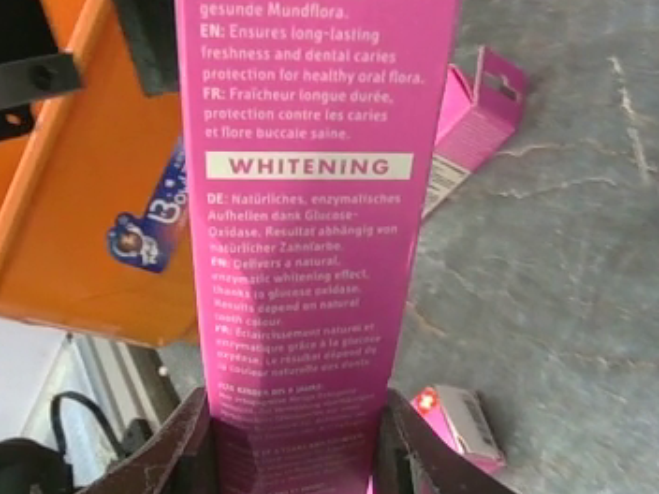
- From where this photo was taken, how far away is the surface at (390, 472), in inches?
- The depth is 4.6 inches.
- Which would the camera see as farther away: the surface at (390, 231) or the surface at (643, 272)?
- The surface at (643, 272) sits farther back.
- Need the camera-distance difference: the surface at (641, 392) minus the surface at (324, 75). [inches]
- 7.5 inches, approximately.
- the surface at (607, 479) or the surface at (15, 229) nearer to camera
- The surface at (607, 479) is closer to the camera.
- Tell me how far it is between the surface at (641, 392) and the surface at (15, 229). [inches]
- Around 13.0 inches.
